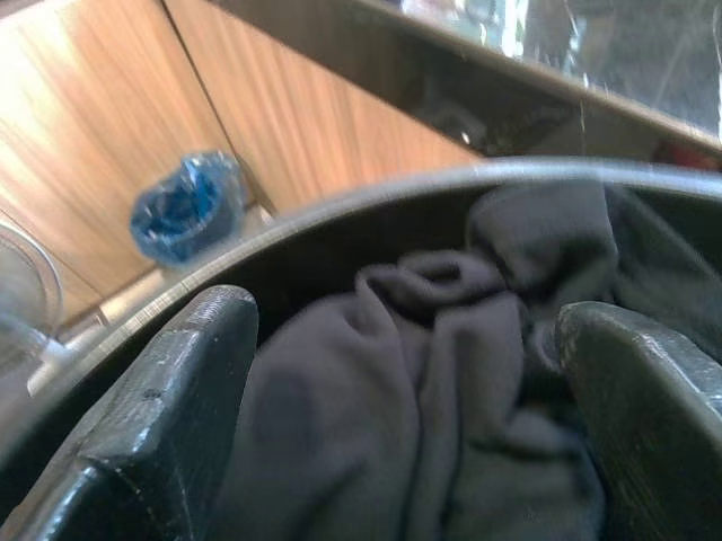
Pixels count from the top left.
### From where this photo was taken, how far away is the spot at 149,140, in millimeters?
Approx. 1038 millimeters.

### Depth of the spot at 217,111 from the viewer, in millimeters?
Approx. 1016 millimeters.

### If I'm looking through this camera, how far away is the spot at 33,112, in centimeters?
Approx. 89.8 centimeters.

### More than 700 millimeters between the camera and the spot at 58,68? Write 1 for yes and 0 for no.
1

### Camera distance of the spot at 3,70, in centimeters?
Approx. 84.3 centimeters.

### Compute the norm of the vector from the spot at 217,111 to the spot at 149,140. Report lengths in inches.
Approx. 6.8 inches.

